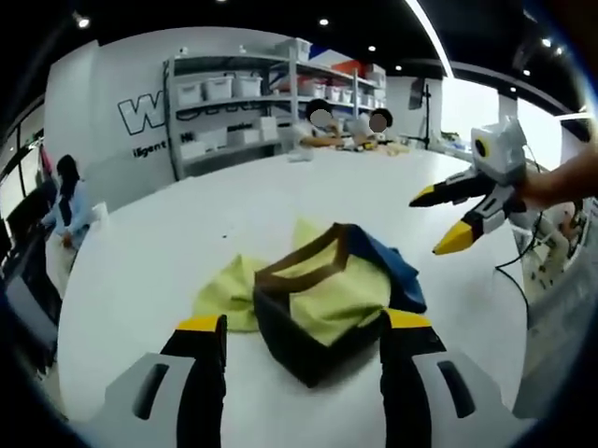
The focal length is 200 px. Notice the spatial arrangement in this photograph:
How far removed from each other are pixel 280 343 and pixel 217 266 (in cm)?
20.0

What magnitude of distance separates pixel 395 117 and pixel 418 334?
5.814m

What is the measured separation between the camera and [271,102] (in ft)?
8.357

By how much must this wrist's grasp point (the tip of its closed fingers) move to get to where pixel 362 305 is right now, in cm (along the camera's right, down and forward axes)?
(6.0, 2.9, 4.9)

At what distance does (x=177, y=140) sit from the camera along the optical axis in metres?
1.459

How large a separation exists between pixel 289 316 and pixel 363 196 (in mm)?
445

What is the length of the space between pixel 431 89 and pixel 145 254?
626.8 cm

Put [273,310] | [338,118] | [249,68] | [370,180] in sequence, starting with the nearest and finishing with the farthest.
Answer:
[273,310]
[370,180]
[249,68]
[338,118]

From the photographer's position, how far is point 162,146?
1793 millimetres

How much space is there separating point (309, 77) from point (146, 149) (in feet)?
9.408

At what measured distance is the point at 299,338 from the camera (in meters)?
0.158

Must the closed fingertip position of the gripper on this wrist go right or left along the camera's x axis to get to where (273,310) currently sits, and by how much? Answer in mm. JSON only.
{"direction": "left", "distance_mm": 26}

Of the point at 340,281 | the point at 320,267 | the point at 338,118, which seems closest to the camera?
the point at 340,281

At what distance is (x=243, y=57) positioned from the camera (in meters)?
1.572

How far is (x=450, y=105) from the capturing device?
341.0 cm

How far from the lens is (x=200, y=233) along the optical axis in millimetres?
399

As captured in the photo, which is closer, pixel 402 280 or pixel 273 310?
pixel 273 310

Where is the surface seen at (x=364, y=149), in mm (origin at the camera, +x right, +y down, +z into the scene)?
(424, -502, 1239)

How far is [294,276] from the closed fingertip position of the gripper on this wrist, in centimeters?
9.5

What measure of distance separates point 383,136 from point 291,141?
84.0 cm

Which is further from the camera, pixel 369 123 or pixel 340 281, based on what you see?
pixel 369 123

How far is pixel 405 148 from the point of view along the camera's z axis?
1.334 m

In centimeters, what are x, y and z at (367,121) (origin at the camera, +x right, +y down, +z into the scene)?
(69.7, -108.9, 184.4)

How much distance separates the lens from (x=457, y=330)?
0.173 m

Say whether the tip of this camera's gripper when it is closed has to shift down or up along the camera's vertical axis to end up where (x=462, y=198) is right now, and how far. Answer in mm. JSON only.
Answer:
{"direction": "up", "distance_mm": 87}

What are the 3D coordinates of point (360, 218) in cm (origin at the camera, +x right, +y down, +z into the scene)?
(13.0, -1.1, 43.4)
